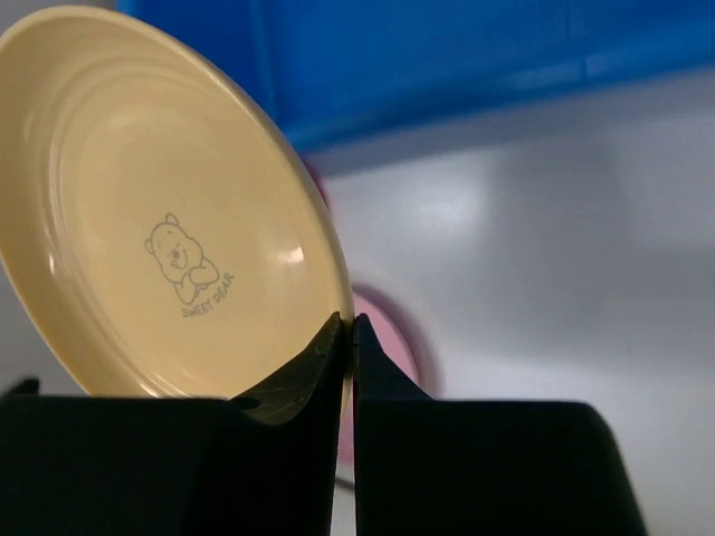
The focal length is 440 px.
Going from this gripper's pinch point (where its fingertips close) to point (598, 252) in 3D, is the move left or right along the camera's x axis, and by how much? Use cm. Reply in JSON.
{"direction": "right", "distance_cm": 17.7}

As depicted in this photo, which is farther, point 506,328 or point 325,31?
point 325,31

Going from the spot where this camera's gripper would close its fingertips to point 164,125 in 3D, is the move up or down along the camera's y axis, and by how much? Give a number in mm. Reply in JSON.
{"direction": "up", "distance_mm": 72}

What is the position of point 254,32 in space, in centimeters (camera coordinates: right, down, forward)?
(-12.6, -25.7, 48.3)

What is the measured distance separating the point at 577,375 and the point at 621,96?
209mm

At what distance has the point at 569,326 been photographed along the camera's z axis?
342 mm

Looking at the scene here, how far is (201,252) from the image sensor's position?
18.5 centimetres

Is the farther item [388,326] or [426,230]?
[388,326]

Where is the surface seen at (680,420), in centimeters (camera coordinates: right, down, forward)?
(22.0, 10.9, 30.3)

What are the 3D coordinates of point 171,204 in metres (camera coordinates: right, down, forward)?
(-0.082, -0.025, 0.182)

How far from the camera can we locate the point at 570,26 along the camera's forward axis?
1.013 ft

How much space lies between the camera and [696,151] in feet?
0.92

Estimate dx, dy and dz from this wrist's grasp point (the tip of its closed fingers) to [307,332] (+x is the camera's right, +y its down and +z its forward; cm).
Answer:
(-1.7, 0.7, 2.0)

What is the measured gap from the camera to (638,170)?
300mm

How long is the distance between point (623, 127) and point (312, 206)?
26.4 centimetres

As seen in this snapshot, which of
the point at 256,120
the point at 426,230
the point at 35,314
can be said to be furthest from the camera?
the point at 426,230

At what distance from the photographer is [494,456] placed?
1.22 inches

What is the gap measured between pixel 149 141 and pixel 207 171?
0.03 metres

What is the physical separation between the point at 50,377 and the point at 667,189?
0.81 m

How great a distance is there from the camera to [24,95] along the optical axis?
16.8cm

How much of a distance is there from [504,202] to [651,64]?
5.25 inches

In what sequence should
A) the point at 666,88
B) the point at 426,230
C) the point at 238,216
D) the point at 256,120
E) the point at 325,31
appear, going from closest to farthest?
1. the point at 256,120
2. the point at 238,216
3. the point at 666,88
4. the point at 426,230
5. the point at 325,31

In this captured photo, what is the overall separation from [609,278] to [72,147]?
33.9cm

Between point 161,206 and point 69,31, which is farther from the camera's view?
point 161,206

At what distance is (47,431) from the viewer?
0.03m

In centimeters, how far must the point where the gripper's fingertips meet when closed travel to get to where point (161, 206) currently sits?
9.9

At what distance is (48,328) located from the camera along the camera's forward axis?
8.38 inches
